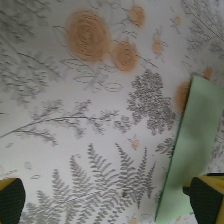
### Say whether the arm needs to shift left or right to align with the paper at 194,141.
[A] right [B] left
[A]

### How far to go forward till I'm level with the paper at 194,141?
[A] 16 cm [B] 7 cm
[A]

